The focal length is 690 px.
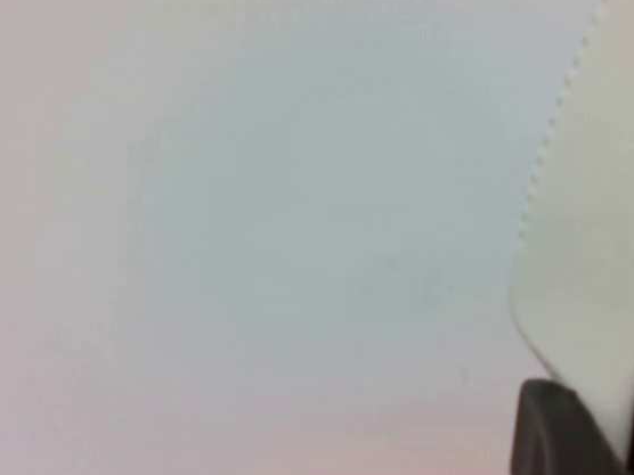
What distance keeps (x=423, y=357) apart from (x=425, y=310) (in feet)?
0.074

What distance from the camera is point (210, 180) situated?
30.8cm

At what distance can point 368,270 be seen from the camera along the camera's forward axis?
307mm

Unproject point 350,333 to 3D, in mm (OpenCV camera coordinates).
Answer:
(15, 44, 316)

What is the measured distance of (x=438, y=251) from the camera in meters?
0.300

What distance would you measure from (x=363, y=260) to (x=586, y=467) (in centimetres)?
22.2

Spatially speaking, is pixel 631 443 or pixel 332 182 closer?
pixel 631 443

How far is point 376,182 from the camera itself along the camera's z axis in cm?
29.8

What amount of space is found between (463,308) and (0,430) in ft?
0.817

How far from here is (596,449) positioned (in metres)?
0.091

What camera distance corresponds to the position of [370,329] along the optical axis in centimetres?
31.4

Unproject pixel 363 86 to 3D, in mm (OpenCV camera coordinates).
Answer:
(19, -63, 290)

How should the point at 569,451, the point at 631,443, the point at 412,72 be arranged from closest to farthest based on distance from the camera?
the point at 569,451 → the point at 631,443 → the point at 412,72

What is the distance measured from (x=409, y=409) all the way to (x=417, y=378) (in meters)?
0.016

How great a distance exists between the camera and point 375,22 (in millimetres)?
284

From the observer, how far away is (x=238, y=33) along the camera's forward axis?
295 mm

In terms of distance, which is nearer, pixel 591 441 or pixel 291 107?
pixel 591 441
